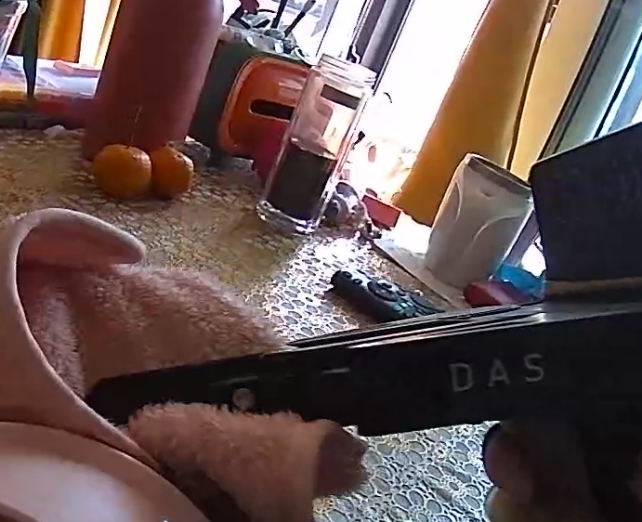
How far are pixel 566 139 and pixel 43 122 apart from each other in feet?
3.41

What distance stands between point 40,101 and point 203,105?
6.84 inches

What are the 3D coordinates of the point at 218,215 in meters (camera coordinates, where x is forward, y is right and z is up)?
(0.638, -0.093, 0.043)

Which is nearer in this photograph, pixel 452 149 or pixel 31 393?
pixel 31 393

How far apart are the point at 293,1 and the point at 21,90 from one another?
0.36 metres

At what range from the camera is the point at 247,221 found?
65.5 cm

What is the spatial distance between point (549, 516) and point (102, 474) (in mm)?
152

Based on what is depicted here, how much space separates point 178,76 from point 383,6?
99.55 inches

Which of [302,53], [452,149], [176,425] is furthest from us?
[452,149]

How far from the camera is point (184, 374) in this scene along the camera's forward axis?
0.16 meters

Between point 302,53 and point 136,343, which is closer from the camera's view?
point 136,343

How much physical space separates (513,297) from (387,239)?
0.510 ft

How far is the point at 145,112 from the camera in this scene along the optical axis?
616 millimetres

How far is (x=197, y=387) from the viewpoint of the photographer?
156mm

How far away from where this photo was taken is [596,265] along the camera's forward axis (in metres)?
0.22

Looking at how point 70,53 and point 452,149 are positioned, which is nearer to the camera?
point 452,149

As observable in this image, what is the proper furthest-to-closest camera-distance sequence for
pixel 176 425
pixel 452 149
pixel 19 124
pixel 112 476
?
pixel 452 149
pixel 19 124
pixel 176 425
pixel 112 476

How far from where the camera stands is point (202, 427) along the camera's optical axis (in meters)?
0.14

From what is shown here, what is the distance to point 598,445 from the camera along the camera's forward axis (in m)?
0.20

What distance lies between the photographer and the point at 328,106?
63.5 centimetres

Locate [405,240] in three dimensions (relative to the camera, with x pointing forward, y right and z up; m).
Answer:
(0.814, 0.099, 0.026)

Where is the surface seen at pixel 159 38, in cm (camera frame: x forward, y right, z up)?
(59.9, -13.8, 20.6)

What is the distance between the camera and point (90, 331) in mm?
162
